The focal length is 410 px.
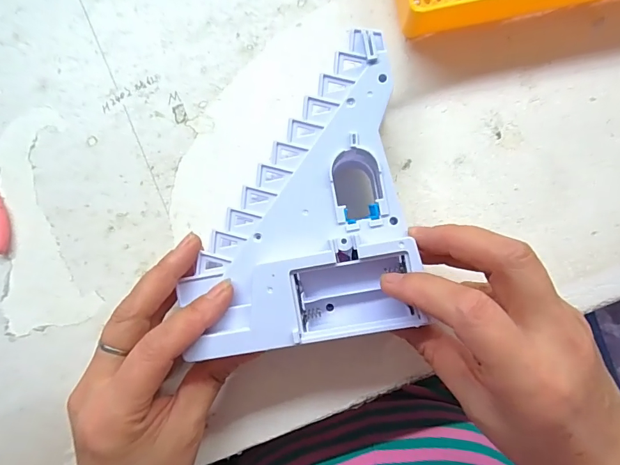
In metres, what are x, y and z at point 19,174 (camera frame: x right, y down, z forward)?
(-0.194, -0.039, 0.272)

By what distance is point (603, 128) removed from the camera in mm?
257

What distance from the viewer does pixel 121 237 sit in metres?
0.269

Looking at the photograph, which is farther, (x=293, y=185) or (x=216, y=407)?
(x=216, y=407)

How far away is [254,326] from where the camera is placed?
208mm

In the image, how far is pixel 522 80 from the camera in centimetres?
26.0

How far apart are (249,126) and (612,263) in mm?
245

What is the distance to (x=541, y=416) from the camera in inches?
6.47

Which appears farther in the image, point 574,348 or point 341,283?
point 341,283

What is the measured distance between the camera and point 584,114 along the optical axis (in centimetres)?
25.9

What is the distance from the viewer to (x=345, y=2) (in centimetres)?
26.7

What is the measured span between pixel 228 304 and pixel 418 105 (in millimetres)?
172

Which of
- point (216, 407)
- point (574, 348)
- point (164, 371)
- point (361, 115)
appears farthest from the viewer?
point (216, 407)

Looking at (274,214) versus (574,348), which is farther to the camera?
(274,214)

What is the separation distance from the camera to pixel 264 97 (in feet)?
0.879

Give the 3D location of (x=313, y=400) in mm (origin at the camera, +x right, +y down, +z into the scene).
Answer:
(2, 109, 265)

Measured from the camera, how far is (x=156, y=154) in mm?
269

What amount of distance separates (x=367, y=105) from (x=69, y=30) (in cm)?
20.9

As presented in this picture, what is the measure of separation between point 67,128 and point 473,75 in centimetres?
27.0

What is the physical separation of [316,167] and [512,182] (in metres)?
0.132

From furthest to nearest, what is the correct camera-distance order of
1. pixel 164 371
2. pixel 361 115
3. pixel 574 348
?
1. pixel 361 115
2. pixel 164 371
3. pixel 574 348

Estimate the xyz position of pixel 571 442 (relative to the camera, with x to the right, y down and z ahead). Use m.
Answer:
(0.109, 0.088, 0.170)

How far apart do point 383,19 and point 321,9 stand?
41 millimetres
